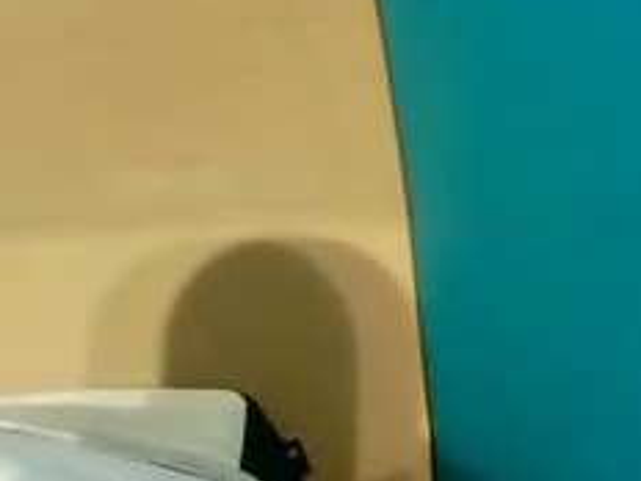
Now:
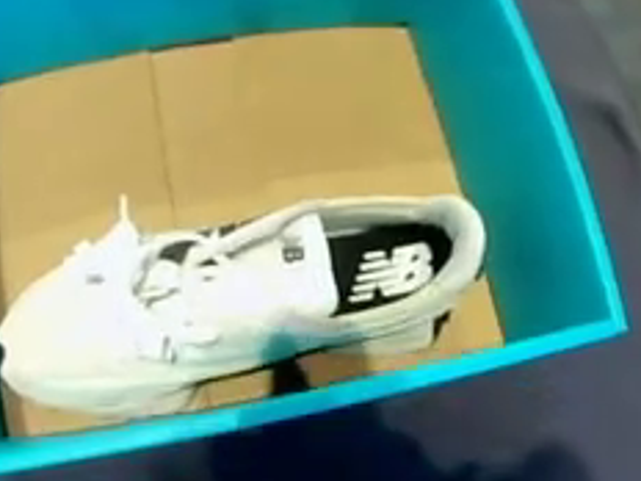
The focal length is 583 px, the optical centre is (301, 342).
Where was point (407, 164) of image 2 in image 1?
[302, 220]
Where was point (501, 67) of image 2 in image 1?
out of view
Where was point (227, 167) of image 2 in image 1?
out of view
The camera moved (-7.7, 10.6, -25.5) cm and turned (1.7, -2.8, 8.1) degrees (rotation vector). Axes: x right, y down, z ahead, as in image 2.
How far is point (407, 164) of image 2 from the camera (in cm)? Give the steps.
In image 1: (302, 220)
Lens distortion: too large to triangulate
Depth: about 41.6 cm
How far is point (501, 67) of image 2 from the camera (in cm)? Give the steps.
In image 1: out of view, so can't triangulate
Depth: about 31.8 cm
